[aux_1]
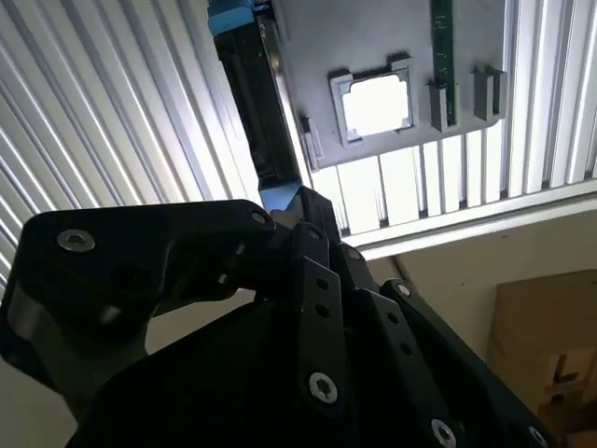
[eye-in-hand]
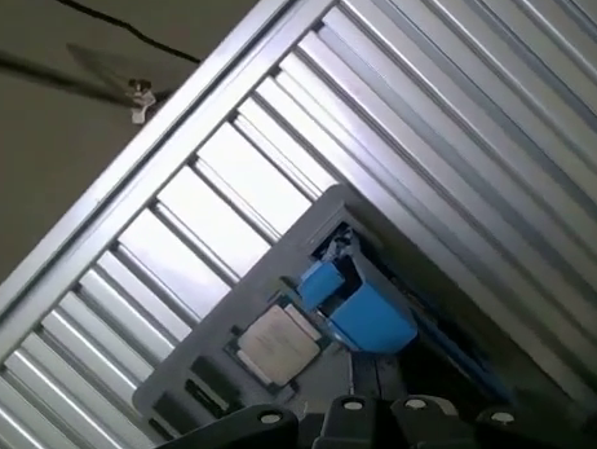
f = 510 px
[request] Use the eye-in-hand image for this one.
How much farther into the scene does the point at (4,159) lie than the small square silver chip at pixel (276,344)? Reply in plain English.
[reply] About 33.8 inches further away.
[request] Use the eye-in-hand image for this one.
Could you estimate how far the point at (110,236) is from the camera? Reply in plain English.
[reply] Close to 13.7 inches.
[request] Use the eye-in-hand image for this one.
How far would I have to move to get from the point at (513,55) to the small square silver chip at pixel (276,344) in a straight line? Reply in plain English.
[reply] Around 9.3 inches.
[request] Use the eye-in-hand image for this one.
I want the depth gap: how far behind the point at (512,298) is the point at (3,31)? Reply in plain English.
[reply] 33.1 inches.
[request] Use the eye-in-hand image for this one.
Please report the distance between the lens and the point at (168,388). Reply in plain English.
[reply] Roughly 13.5 inches from the viewpoint.
